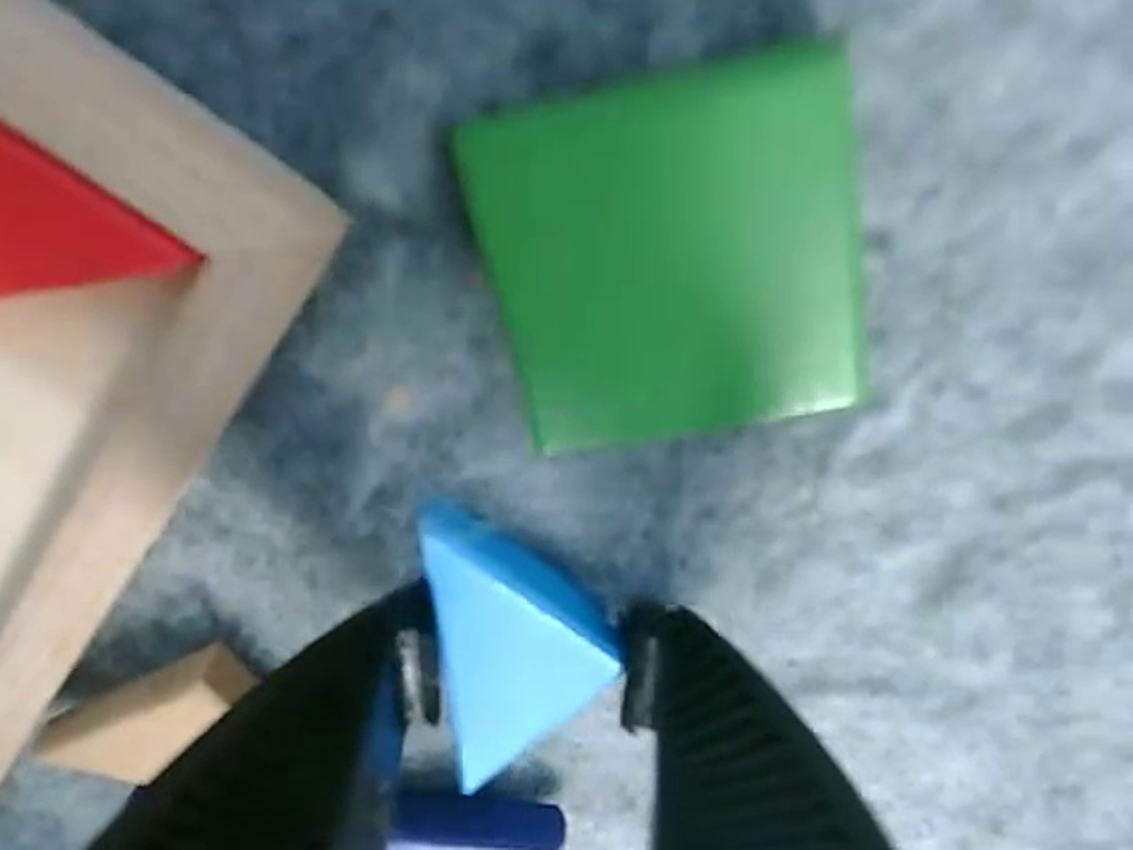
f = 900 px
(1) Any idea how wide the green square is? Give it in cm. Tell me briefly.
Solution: Just about 3.5 centimetres.
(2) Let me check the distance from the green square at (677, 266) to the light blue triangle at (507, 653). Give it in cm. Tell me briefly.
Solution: Around 5.1 centimetres.
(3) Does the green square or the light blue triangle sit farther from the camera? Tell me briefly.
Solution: The light blue triangle.
